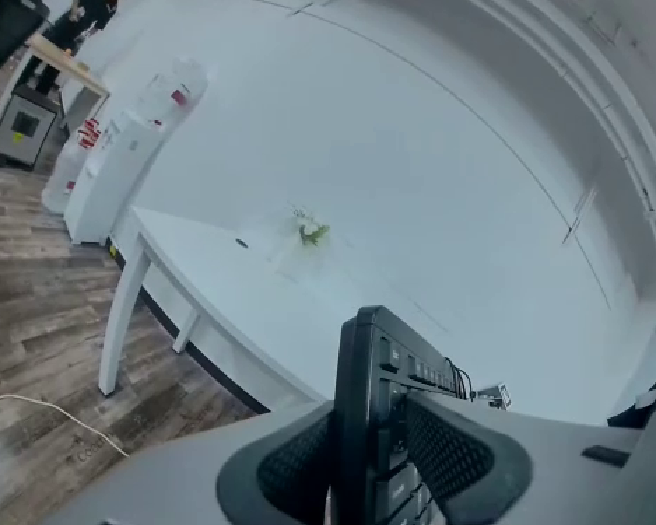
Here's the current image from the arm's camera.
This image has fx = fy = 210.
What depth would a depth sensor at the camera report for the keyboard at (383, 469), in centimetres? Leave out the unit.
7
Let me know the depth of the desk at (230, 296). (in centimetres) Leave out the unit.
57
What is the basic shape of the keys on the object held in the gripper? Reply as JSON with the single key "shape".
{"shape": "rectangular"}
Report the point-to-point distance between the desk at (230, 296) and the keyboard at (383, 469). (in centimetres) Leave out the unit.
58
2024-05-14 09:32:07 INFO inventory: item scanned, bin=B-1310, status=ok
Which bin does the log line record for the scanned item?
B-1310
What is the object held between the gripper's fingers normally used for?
Typing on a computer
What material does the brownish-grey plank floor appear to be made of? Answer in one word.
Wood
